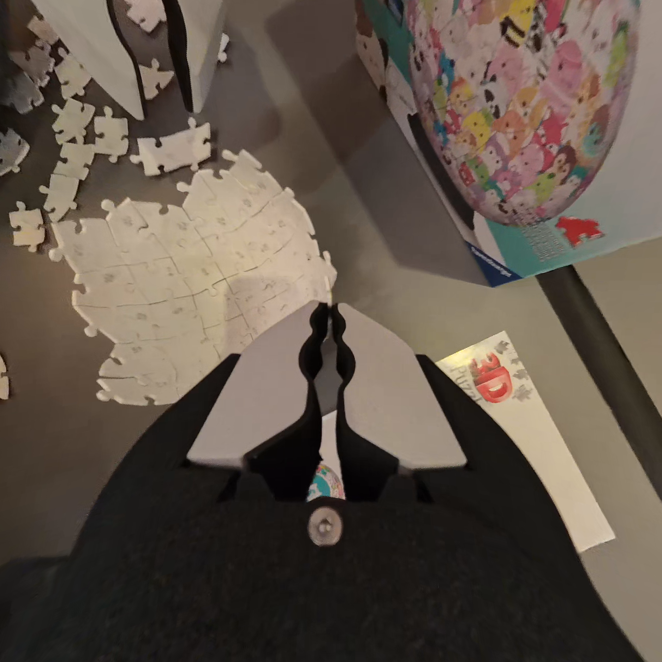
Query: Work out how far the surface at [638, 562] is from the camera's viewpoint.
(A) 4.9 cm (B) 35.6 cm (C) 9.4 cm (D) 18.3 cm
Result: D
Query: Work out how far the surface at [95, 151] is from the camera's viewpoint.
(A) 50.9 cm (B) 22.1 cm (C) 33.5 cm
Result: B
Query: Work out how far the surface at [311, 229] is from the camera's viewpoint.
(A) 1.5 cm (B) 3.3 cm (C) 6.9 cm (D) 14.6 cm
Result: D
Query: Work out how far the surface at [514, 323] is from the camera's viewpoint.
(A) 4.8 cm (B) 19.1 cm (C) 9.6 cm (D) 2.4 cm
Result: B
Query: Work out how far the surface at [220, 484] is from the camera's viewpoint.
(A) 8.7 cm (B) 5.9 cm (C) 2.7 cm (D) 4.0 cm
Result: B
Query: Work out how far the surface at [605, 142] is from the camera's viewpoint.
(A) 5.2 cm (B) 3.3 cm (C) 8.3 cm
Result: C
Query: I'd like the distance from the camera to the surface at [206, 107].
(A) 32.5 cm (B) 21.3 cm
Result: B
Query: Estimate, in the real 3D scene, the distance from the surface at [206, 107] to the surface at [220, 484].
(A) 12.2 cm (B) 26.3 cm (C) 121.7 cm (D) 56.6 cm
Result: B
